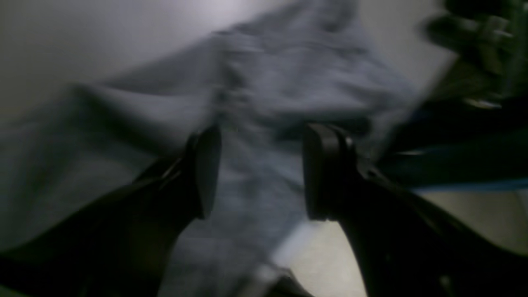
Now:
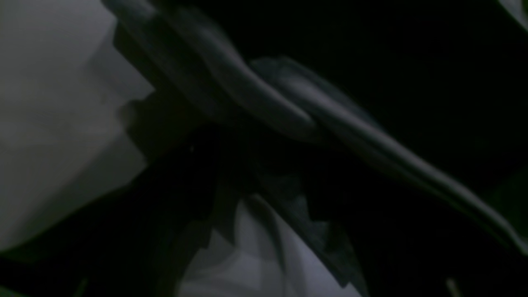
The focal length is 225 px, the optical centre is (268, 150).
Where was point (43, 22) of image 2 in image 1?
[102, 75]
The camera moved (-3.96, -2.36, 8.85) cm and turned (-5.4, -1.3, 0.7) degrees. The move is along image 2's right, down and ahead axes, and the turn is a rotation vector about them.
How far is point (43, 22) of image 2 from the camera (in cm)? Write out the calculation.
Match in image 1: (102, 75)
Lens distortion: too large to triangulate
Depth by eye ≈ 9.1 cm
